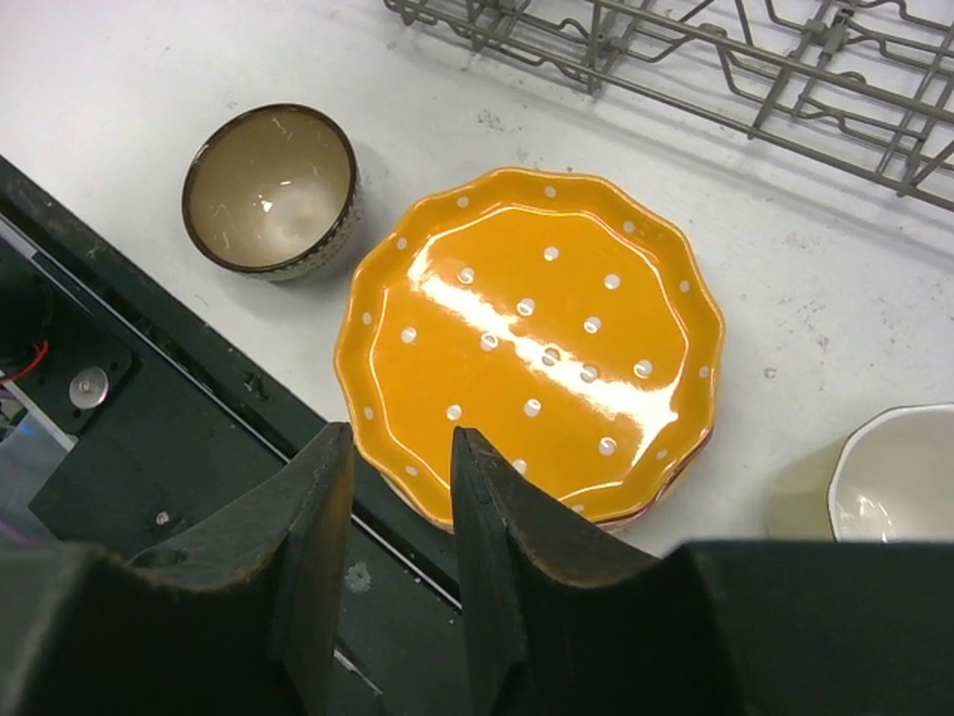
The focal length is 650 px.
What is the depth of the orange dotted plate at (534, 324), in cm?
32.9
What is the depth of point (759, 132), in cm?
39.2
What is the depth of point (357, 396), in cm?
34.8
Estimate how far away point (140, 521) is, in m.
0.412
